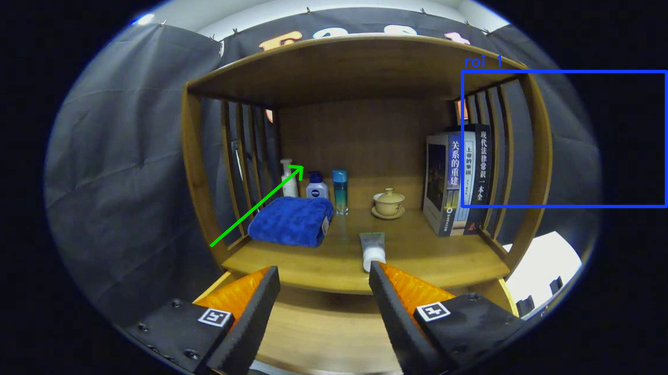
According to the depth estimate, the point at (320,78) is 0.31 meters from the camera.
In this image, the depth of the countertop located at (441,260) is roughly 0.29 meters.
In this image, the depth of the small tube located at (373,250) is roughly 0.31 meters.
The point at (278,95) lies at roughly 0.39 meters from the camera.
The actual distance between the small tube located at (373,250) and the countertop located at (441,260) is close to 0.13 meters.
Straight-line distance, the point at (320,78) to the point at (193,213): 0.91 meters.
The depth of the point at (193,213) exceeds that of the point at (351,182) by 0.19 meters.
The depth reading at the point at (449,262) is 0.28 meters.
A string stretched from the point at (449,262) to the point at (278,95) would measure 0.54 meters.
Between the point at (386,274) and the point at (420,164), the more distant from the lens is the point at (420,164).
